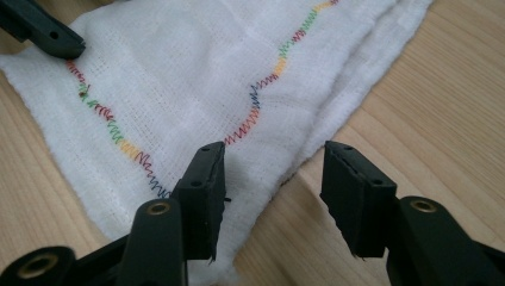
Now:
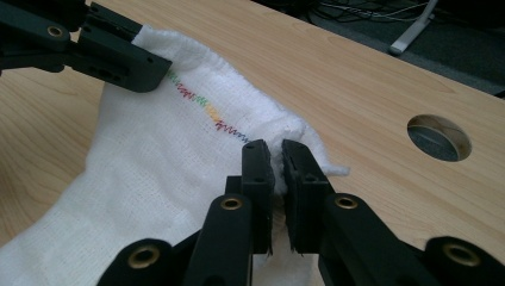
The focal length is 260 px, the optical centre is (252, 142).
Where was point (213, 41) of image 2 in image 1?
out of view
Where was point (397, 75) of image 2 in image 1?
out of view
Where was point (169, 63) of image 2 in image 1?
moved
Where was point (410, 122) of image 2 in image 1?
out of view
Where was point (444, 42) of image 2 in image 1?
out of view
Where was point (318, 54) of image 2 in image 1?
out of view
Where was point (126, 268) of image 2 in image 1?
on the gripper
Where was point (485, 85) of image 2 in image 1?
out of view
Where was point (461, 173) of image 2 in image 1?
out of view
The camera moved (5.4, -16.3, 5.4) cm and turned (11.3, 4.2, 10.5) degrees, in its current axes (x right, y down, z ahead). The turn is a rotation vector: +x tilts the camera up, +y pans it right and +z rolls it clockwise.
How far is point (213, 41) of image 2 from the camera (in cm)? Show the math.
Match in image 1: out of view, so can't triangulate
Depth ≈ 28.9 cm
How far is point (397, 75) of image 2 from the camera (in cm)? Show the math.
Match in image 1: out of view, so can't triangulate
Depth ≈ 26.0 cm
